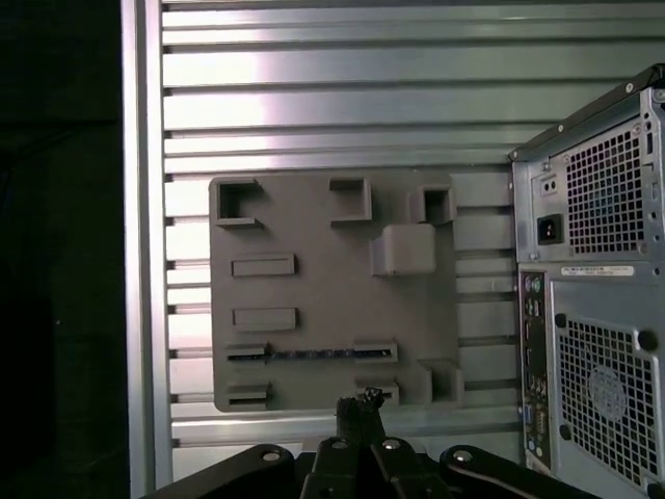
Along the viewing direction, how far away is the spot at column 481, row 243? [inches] 14.8in
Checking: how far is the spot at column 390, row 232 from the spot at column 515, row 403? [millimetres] 245mm
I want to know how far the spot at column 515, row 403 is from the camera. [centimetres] 37.1cm
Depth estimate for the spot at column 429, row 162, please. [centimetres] 37.8cm
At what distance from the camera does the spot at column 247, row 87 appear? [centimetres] 38.0cm
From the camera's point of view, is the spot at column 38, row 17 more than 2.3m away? no
